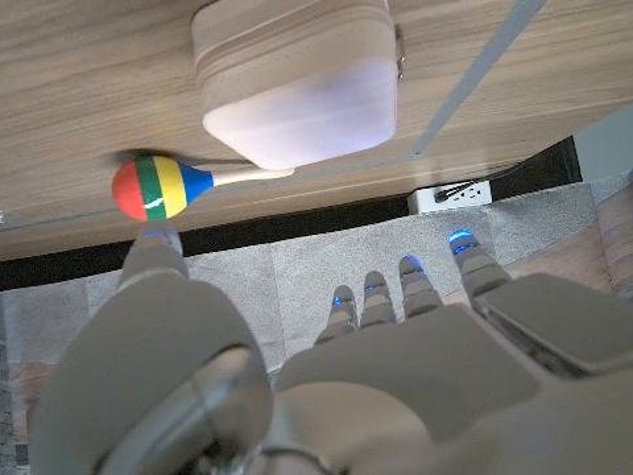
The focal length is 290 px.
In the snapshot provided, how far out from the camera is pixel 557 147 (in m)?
0.621

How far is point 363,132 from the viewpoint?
17.9 cm

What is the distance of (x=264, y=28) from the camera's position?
0.437ft

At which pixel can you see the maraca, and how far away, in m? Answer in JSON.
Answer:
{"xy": [168, 188], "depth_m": 0.261}

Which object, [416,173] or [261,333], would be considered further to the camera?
[261,333]

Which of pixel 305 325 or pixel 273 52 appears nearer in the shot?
pixel 273 52

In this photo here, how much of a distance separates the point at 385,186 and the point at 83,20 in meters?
0.478

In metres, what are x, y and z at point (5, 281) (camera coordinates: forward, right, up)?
(0.703, -0.820, -0.107)

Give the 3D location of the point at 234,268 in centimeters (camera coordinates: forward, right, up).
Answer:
(61.7, -18.0, -6.2)

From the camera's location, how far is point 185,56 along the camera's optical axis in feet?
0.550

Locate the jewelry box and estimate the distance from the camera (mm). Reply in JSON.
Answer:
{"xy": [300, 79], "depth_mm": 131}

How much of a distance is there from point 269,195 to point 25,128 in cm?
31.6

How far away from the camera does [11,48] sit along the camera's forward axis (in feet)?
0.461

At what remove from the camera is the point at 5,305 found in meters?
0.635

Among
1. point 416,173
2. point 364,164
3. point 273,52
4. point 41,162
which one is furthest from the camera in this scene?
point 416,173

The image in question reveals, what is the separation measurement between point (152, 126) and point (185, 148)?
4.7 centimetres

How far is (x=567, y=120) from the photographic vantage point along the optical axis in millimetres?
372

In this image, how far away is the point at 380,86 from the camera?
141mm

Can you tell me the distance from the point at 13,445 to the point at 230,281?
24.92 inches
